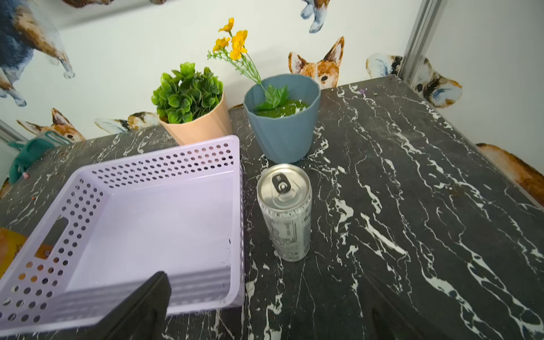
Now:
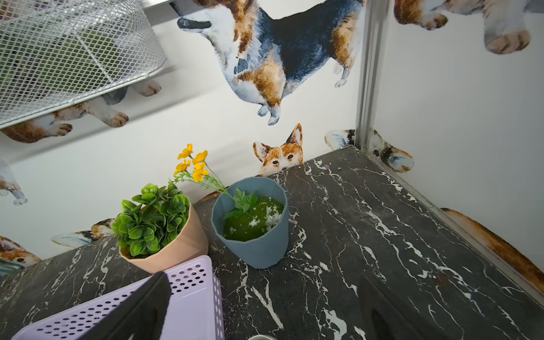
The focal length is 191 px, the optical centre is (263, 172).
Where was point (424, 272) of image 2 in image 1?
[441, 184]
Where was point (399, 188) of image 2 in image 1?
[437, 116]
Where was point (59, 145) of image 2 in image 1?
[105, 15]
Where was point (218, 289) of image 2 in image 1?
[241, 172]
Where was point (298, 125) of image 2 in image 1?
[341, 39]
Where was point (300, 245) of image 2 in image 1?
[321, 151]
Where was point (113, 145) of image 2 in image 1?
[152, 27]
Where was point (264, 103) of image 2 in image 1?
[310, 1]
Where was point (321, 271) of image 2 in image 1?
[338, 172]
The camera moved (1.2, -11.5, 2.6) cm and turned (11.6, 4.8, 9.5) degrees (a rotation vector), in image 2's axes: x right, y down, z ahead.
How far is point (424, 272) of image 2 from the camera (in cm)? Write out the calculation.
Same point in image 1: (441, 184)
Lens distortion: small, but non-square pixels can throw off triangulation
Depth by eye ~ 30.9 cm
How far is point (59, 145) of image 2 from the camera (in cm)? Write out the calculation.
Same point in image 1: (105, 15)
Lens distortion: small, but non-square pixels can throw off triangulation
Depth by eye ~ 41.6 cm
